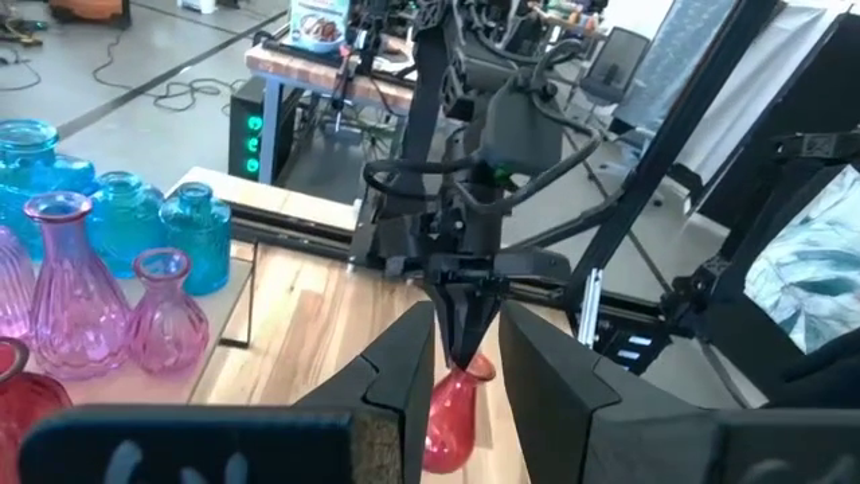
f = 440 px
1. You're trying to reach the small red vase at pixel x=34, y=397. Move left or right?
left
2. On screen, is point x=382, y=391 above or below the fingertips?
below
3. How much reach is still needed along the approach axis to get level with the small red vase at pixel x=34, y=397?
about 11.1 cm
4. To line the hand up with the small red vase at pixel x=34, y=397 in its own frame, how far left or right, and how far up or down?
24.5 cm left / 11.5 cm down
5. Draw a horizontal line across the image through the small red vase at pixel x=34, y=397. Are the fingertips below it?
no
